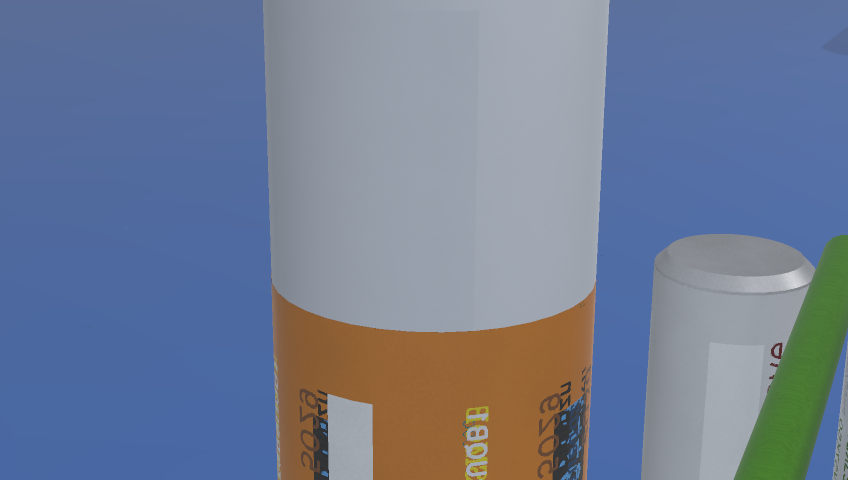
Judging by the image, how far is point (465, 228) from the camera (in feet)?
1.030

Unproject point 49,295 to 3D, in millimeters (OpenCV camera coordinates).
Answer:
(-222, 33, 789)

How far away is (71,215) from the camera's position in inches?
37.15

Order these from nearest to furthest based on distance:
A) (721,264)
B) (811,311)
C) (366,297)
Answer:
(811,311)
(366,297)
(721,264)

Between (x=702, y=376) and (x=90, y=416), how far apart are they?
321mm

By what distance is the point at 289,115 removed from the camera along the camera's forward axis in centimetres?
32.4

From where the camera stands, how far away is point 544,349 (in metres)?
0.333

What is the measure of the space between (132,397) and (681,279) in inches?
12.71

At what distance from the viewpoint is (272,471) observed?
58.1 centimetres

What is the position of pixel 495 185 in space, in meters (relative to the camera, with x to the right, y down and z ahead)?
(0.017, -0.013, 0.313)

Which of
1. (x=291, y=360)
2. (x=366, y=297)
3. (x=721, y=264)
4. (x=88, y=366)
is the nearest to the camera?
(x=366, y=297)

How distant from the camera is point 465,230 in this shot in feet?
1.031

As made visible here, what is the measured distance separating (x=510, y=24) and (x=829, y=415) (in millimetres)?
401

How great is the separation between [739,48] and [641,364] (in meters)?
1.011

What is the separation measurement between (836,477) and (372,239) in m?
0.270

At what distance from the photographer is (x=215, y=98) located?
1.327 metres

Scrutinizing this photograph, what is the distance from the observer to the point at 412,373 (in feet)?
1.066

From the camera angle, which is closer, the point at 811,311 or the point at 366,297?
the point at 811,311

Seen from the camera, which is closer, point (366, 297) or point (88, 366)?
point (366, 297)

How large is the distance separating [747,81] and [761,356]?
3.428 feet

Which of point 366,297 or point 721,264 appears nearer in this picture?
point 366,297

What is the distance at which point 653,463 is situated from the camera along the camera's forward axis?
1.506ft

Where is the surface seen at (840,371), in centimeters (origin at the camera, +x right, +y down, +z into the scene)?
(21.5, 6.8, 68.8)
